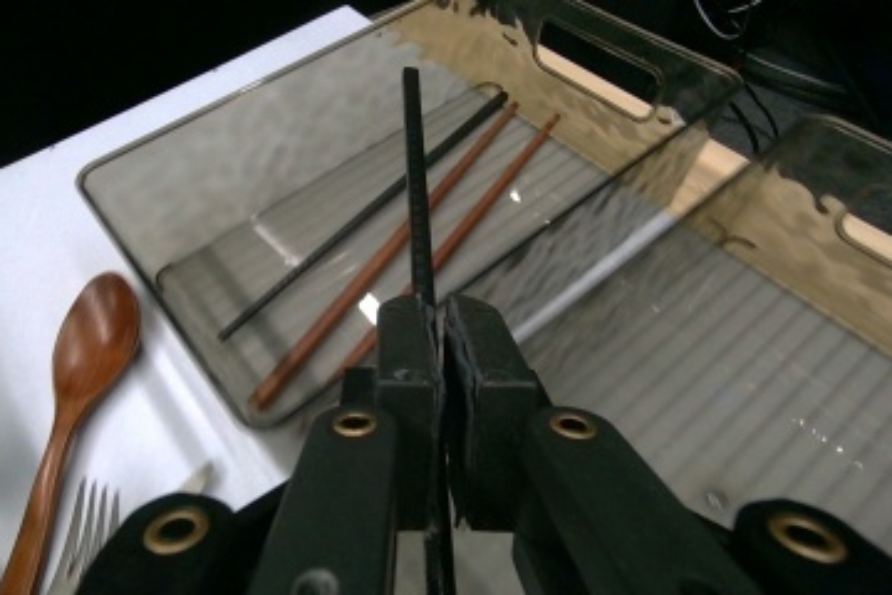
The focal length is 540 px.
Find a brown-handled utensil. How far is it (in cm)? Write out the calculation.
Location: (95, 343)
Opposite edges: (15, 540), (122, 279)
Apparent size = sqrt((122 - 15)^2 + (540 - 279)^2) = 282 px
True size ≈ 12.1 cm
Distance = focal length * true size / apparent size = 540 * 12.1 / 282 = 23.2 cm
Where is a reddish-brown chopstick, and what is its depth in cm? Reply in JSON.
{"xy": [268, 390], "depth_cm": 24.8}
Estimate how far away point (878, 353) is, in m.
0.24
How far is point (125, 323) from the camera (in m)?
0.26
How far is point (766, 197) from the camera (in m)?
0.26
